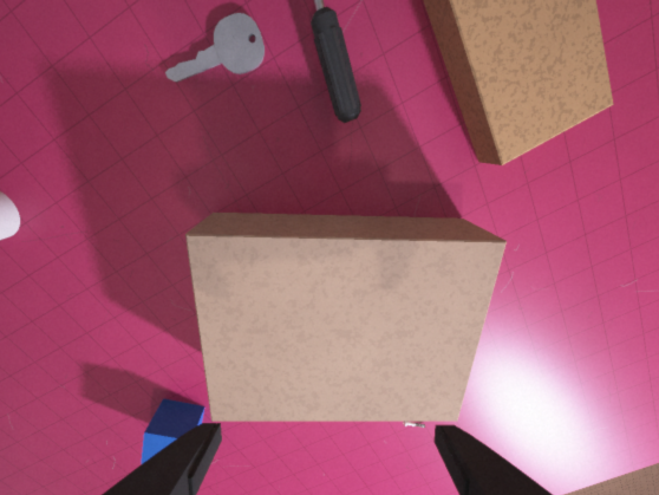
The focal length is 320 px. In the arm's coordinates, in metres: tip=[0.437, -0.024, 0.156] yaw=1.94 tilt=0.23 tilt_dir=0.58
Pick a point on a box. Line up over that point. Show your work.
Box: pixel (339, 314)
Going straight down, the gripper lands at: (321, 333)
Gap right in the image ≈ 0.010 m
Gap up in the image ≈ 0.012 m
Image right, in the arm's axes = (cos(yaw), sin(yaw)) = (cos(1.94), sin(1.94)) = (-0.361, 0.933)
Image up, in the arm's axes = (-sin(yaw), cos(yaw)) = (-0.933, -0.361)
Move = gap right × image right + gap up × image up = 0.010 × (-0.361, 0.933) + 0.012 × (-0.933, -0.361) = (-0.015, 0.005) m
New position = tip + move = (0.437, -0.024) + (-0.015, 0.005) = (0.422, -0.019) m
Length of the move = √((-0.015)² + 0.005²) = 0.016 m
Lined up before the move (within 0.02 m)? 0.016 < 0.02, so yes
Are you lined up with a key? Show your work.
Key: pixel (226, 50)
Going straight down, the gripper lands at: (321, 333)
Gap right in the image ≈ -0.047 m
Gap up in the image ≈ 0.147 m
Image right, in the arm's axes = (cos(yaw), sin(yaw)) = (cos(1.94), sin(1.94)) = (-0.361, 0.933)
Image up, in the arm's axes = (-sin(yaw), cos(yaw)) = (-0.933, -0.361)
Move = gap right × image right + gap up × image up = -0.047 × (-0.361, 0.933) + 0.147 × (-0.933, -0.361) = (-0.120, -0.097) m
New position = tip + move = (0.437, -0.024) + (-0.120, -0.097) = (0.317, -0.121) m
Length of the move = √((-0.120)² + (-0.097)²) = 0.154 m
Lined up (within 0.02 m)? 0.154 ≥ 0.02, so no
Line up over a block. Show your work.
Block: pixel (169, 425)
Going straight down, the gripper lands at: (321, 333)
Gap right in the image ≈ -0.119 m
Gap up in the image ≈ -0.099 m
Image right, in the arm's axes = (cos(yaw), sin(yaw)) = (cos(1.94), sin(1.94)) = (-0.361, 0.933)
Image up, in the arm's axes = (-sin(yaw), cos(yaw)) = (-0.933, -0.361)
Move = gap right × image right + gap up × image up = -0.119 × (-0.361, 0.933) + (-0.099) × (-0.933, -0.361) = (0.135, -0.075) m
New position = tip + move = (0.437, -0.024) + (0.135, -0.075) = (0.572, -0.099) m
Length of the move = √(0.135² + (-0.075)²) = 0.154 m
Lined up before the move (within 0.02 m)? 0.154 ≥ 0.02, so no
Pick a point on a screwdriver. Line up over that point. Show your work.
Screwdriver: pixel (335, 63)
Going straight down, the gripper lands at: (321, 333)
Gap right in the image ≈ 0.011 m
Gap up in the image ≈ 0.138 m
Image right, in the arm's axes = (cos(yaw), sin(yaw)) = (cos(1.94), sin(1.94)) = (-0.361, 0.933)
Image up, in the arm's axes = (-sin(yaw), cos(yaw)) = (-0.933, -0.361)
Move = gap right × image right + gap up × image up = 0.011 × (-0.361, 0.933) + 0.138 × (-0.933, -0.361) = (-0.133, -0.040) m
New position = tip + move = (0.437, -0.024) + (-0.133, -0.040) = (0.304, -0.064) m
Length of the move = √((-0.133)² + (-0.040)²) = 0.139 m
Lined up before the move (within 0.02 m)? 0.139 ≥ 0.02, so no
